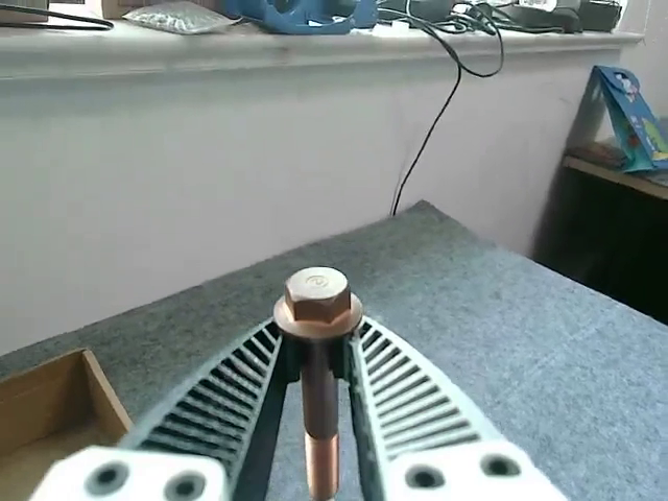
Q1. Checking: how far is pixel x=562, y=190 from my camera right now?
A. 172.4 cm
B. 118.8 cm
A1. B.

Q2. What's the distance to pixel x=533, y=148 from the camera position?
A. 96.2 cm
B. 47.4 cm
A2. A.

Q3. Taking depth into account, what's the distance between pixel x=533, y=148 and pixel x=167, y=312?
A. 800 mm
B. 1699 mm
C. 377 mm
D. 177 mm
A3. A.

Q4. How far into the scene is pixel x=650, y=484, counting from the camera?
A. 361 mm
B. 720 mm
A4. A.

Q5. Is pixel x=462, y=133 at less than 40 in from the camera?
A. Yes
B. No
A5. A.

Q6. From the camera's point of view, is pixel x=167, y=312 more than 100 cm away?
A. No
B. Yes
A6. A.

